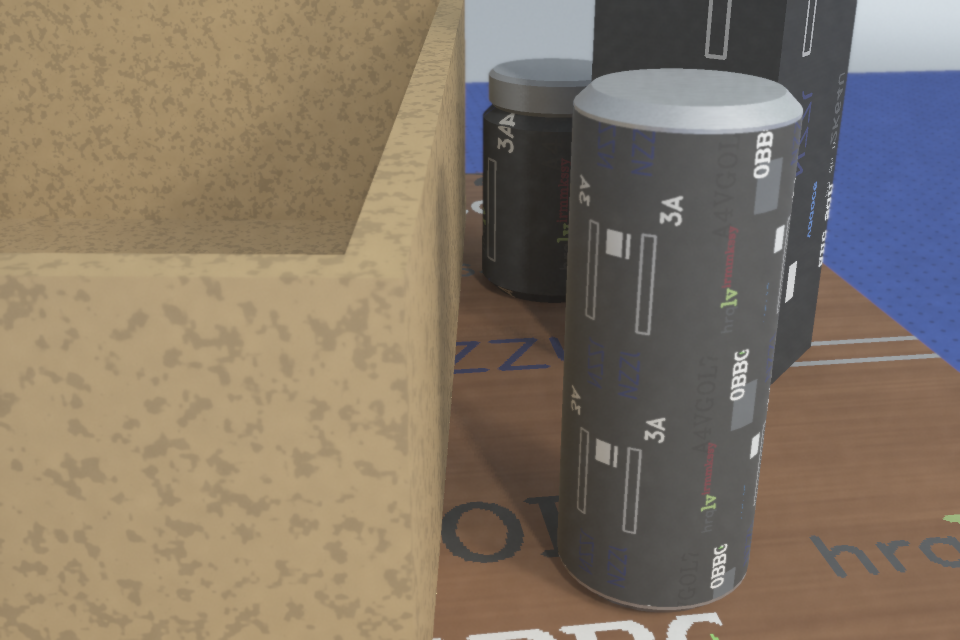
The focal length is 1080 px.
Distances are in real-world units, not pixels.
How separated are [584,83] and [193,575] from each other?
0.978 feet

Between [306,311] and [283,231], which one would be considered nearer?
[306,311]

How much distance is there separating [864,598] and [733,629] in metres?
0.040

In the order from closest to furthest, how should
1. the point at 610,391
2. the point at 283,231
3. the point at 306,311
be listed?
the point at 306,311, the point at 610,391, the point at 283,231

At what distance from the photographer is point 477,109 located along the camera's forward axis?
14.326 feet

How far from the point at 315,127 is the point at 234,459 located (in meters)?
0.393

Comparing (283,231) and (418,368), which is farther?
(283,231)

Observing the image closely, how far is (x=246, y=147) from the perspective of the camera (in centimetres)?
56.6

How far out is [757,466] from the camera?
279mm

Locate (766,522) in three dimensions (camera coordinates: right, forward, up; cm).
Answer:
(8.6, 32.4, -6.1)

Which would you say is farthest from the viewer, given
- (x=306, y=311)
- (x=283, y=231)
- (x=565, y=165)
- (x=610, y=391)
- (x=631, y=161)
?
(x=283, y=231)

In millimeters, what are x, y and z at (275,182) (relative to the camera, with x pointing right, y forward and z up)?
(-108, 573, 73)

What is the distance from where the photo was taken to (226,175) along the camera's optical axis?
57.2cm

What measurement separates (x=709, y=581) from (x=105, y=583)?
0.152 meters

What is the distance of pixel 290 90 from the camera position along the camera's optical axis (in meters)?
0.554

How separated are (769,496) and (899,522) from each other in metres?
0.038

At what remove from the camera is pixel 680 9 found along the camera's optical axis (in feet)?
1.150

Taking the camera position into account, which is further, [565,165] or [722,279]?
[565,165]

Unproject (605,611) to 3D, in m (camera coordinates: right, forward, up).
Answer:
(0.033, 0.286, -0.077)

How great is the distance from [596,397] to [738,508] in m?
0.048

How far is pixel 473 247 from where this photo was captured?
1.806ft

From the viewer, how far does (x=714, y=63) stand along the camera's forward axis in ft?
1.147

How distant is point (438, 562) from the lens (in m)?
0.305
